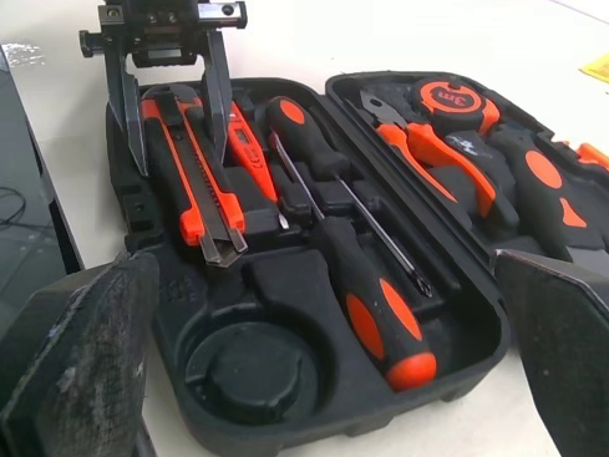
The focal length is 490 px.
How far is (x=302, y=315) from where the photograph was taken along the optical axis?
20.2 centimetres

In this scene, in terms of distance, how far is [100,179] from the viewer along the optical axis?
0.26 m

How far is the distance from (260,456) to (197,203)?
0.376 feet

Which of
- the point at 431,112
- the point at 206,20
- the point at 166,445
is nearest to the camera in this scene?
the point at 166,445

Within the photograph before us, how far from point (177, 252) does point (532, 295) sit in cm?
16.1

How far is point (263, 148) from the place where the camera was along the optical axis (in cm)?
29.7

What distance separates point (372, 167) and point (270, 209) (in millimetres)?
70

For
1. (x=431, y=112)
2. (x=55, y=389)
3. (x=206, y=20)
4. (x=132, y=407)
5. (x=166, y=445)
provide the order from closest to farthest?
1. (x=55, y=389)
2. (x=132, y=407)
3. (x=166, y=445)
4. (x=206, y=20)
5. (x=431, y=112)

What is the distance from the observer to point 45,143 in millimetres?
279

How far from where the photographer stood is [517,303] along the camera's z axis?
93mm

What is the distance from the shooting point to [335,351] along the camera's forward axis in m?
0.19

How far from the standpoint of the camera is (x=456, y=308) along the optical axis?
0.736 ft

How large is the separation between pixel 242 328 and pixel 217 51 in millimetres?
155

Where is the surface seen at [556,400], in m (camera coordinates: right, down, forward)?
(0.041, 0.028, 0.079)

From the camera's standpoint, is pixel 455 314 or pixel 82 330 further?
pixel 455 314

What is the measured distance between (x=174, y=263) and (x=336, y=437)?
0.320 ft

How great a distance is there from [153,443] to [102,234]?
10.6 centimetres

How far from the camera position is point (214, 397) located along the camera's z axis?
6.91 inches

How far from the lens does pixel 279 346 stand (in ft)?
0.64

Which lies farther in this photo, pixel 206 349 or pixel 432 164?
pixel 432 164

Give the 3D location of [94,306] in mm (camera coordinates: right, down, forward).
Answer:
(-30, 11, 69)

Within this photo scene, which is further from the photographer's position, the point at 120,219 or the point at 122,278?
the point at 120,219

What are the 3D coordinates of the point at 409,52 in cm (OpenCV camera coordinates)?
(10.7, -18.0, 49.2)
